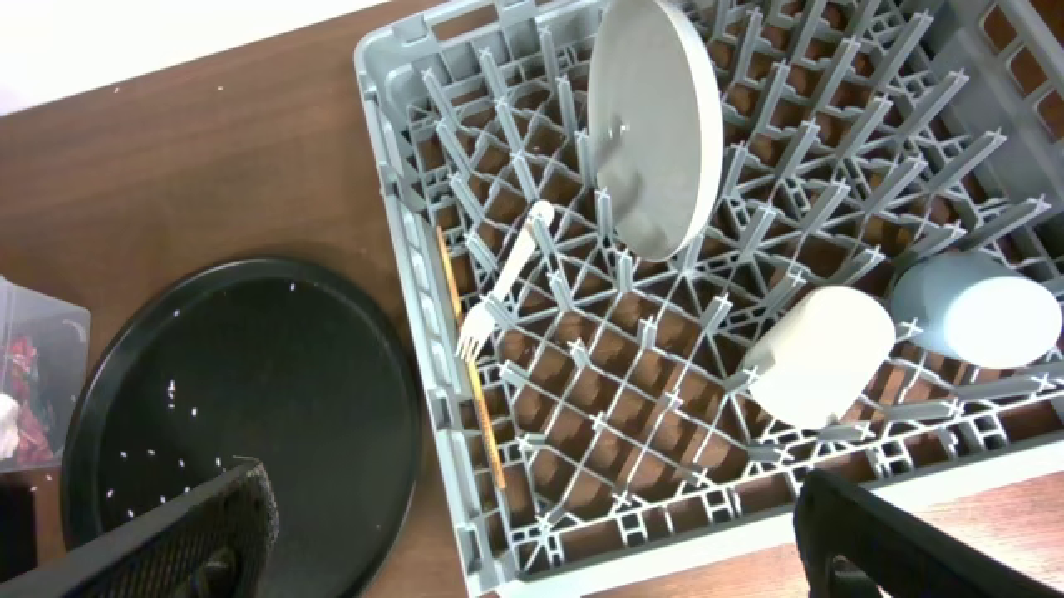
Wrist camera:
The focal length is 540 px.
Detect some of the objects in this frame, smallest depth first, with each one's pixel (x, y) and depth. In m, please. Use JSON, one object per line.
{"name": "light blue cup", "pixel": [971, 308], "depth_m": 0.328}
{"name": "white cup", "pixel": [813, 364], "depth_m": 0.350}
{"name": "white plate", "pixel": [655, 125], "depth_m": 0.379}
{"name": "white plastic fork", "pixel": [477, 323], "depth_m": 0.454}
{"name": "gray dish rack", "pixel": [866, 140], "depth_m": 0.468}
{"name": "black round tray", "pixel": [290, 366], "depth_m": 0.514}
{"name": "clear plastic container", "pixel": [44, 339], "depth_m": 0.518}

